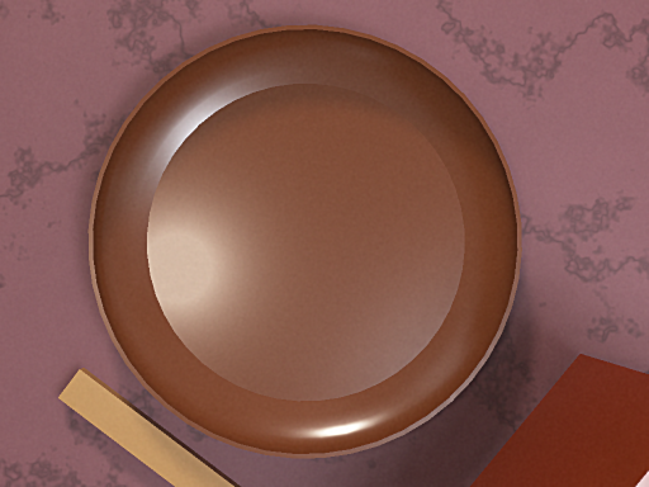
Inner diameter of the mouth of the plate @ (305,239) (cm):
17.9cm
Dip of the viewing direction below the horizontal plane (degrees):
88°
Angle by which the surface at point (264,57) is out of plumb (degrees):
56°
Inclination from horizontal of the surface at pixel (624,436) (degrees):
90°
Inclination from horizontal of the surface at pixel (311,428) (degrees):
31°
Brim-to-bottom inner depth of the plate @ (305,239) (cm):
1.7cm
